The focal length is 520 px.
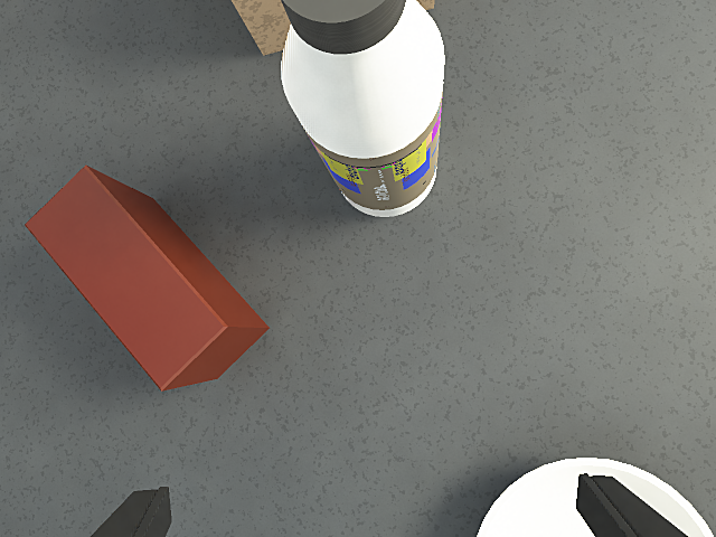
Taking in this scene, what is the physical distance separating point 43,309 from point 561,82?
28.9 centimetres

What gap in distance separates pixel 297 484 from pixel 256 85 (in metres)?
0.202

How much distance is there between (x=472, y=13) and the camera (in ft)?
0.865

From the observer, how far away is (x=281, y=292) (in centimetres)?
25.8

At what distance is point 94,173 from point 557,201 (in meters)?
0.208

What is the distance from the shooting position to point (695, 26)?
9.80 inches

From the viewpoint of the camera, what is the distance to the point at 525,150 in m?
0.252

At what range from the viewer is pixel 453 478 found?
0.237 metres

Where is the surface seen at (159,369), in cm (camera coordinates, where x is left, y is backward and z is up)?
(7.7, -20.2, -3.9)

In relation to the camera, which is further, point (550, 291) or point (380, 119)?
point (550, 291)

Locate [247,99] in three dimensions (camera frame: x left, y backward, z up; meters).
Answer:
(0.058, -0.274, 0.089)

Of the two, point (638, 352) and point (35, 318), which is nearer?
point (638, 352)

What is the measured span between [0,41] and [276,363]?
24.5cm

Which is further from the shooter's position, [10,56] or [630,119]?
[10,56]

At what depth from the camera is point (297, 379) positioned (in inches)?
9.92

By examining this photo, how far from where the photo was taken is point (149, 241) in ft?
0.686

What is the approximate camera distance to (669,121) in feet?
0.804
